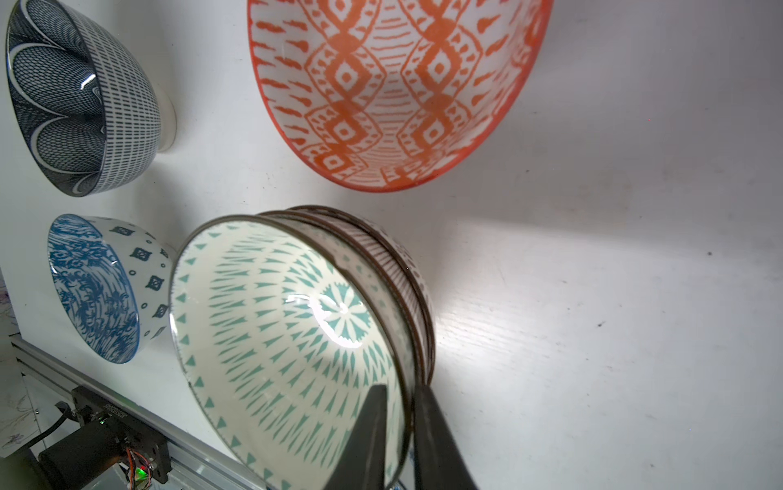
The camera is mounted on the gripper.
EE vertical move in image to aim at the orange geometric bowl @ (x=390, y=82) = up
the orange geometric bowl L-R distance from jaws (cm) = left 0.3
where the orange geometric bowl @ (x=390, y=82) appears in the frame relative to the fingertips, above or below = above
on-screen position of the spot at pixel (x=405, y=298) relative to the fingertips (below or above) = above
